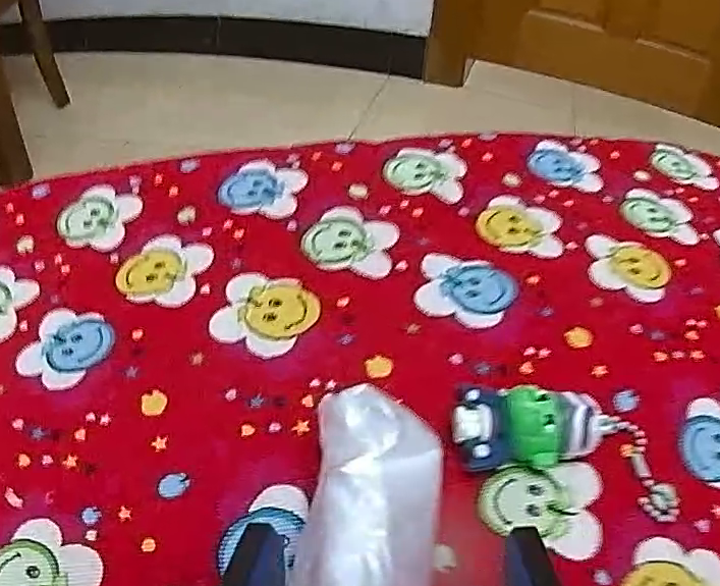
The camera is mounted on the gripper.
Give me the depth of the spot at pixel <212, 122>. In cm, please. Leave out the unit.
142.5
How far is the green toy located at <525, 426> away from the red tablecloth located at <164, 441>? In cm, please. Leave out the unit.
10.7
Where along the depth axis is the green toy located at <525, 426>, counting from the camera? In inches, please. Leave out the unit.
6.6
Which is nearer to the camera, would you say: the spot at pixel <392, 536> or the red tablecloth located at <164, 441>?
spot at pixel <392, 536>
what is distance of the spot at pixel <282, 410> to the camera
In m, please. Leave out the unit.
0.187
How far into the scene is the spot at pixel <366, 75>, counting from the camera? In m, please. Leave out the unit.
1.608
